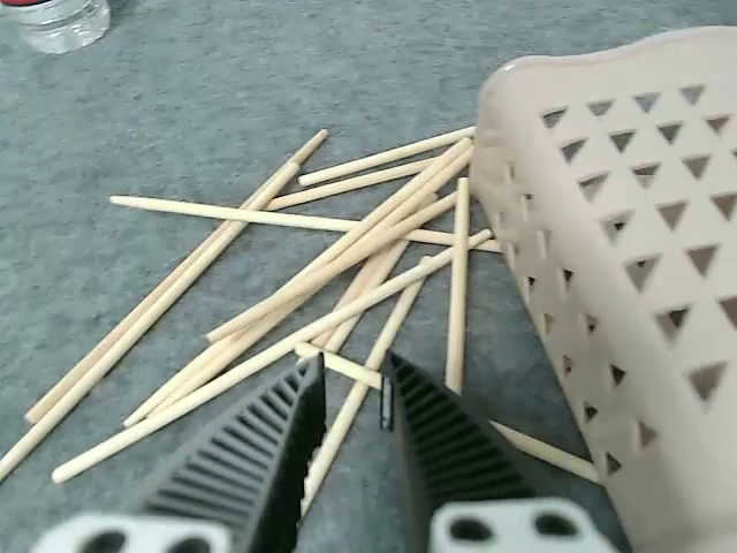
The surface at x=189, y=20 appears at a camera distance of 395 mm.
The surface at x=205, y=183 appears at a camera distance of 284 mm.
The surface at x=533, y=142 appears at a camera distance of 169 mm.
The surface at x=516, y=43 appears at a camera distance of 333 mm.
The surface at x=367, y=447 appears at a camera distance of 190 mm.
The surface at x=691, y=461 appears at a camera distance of 114 mm.
